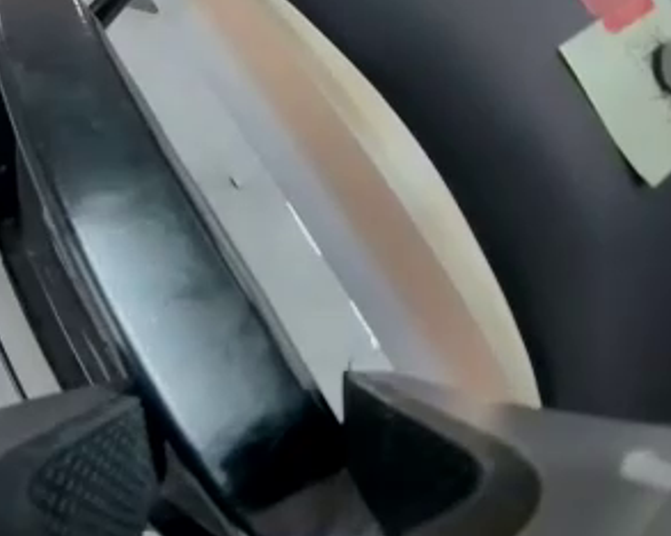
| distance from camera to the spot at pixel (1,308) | 19.6 in |
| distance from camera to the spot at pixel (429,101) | 6.5 in |
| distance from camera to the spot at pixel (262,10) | 6.8 in |
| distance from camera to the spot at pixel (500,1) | 5.4 in |
